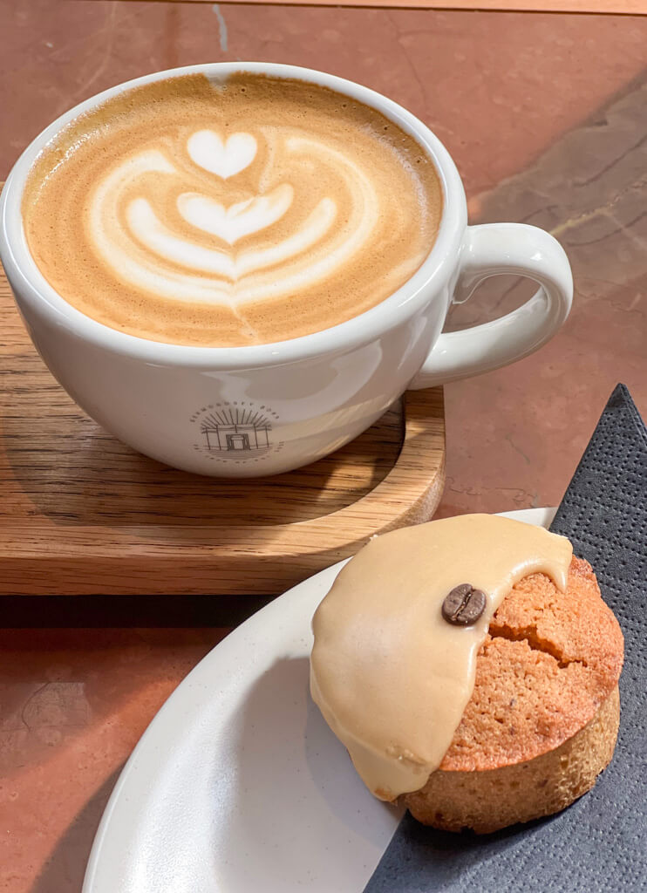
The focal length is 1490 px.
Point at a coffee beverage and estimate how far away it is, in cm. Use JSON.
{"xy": [229, 208], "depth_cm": 33.2}
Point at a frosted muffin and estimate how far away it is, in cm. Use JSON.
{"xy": [473, 673], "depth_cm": 28.6}
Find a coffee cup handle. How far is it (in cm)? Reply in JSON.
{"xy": [514, 325], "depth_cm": 34.4}
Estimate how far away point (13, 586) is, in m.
0.333
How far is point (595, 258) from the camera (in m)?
0.431
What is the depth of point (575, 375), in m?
0.399
